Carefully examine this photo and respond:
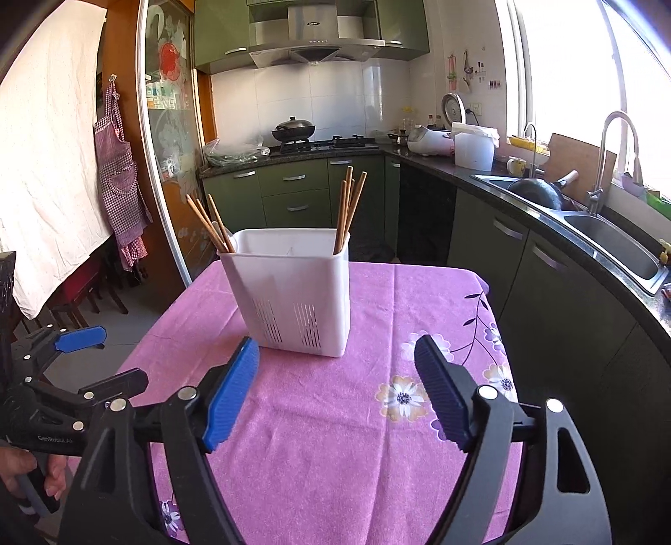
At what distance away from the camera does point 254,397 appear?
28.3 centimetres

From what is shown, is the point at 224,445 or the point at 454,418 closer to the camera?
the point at 454,418

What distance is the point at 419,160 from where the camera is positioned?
3.926 ft

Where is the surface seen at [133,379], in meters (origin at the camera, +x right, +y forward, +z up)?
(-0.132, 0.122, -0.068)

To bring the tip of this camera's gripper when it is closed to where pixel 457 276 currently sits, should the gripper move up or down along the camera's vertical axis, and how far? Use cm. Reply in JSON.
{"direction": "up", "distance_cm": 3.6}

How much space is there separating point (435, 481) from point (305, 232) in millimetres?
310

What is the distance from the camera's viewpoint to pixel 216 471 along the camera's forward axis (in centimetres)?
19.7

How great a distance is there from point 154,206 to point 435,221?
1378 mm

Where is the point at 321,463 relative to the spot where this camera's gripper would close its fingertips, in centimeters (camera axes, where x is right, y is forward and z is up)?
(-1.3, 8.3, -15.3)

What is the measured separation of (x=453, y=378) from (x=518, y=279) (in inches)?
28.99

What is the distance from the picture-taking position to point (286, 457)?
8.61 inches

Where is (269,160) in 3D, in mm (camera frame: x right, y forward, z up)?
(-422, 1536, 760)

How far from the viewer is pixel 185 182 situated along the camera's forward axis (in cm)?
133.1

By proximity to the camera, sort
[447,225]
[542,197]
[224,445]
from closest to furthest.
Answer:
[224,445] → [542,197] → [447,225]

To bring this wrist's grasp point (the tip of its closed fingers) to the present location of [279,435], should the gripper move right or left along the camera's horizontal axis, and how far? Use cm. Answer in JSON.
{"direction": "left", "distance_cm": 6.0}

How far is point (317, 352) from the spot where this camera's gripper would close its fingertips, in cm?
21.1

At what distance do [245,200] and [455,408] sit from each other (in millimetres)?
1803

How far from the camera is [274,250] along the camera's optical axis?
314 mm

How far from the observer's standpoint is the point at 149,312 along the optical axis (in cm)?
152.3

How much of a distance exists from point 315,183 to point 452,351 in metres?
1.560

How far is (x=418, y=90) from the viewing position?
166.5 centimetres

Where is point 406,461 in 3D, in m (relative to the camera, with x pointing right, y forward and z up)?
(0.074, 0.205, -0.187)

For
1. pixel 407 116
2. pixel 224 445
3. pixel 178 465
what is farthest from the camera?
pixel 407 116

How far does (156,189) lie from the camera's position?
983 mm

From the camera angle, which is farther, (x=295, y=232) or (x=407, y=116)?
(x=407, y=116)

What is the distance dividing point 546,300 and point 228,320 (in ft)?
2.435
